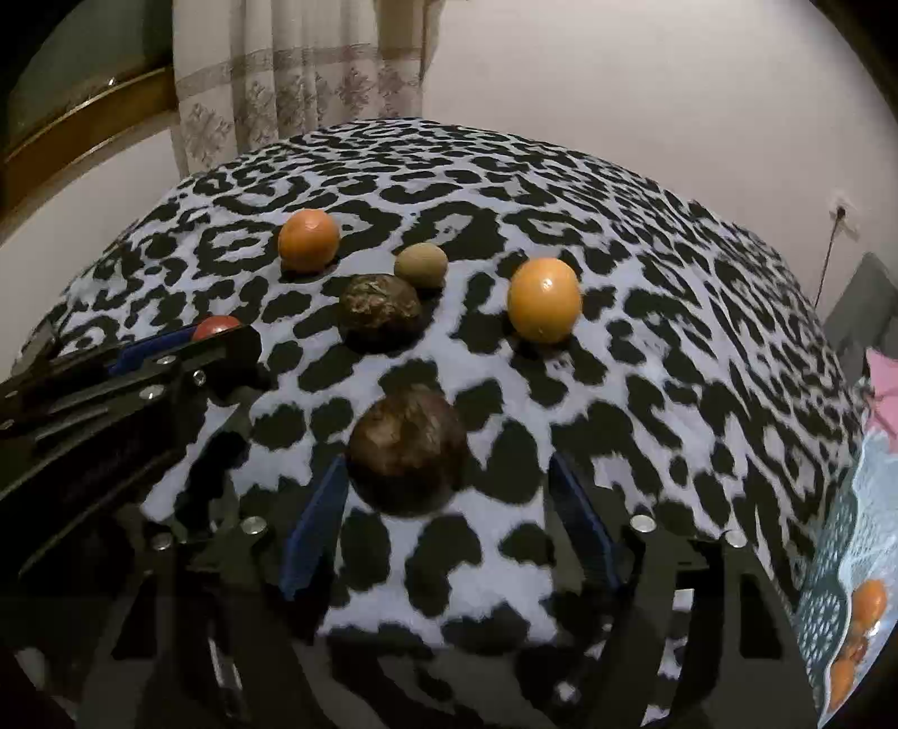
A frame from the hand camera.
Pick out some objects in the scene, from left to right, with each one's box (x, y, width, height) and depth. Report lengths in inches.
1. red round fruit: [191, 315, 50, 27], 4.7 in
2. orange fruit: [278, 209, 62, 65], 6.8 in
3. dark brown round fruit: [340, 274, 83, 75], 5.8 in
4. dark brown round fruit: [347, 385, 120, 130], 4.1 in
5. small tan round fruit: [394, 242, 54, 47], 6.8 in
6. orange fruit: [507, 258, 74, 86], 5.8 in

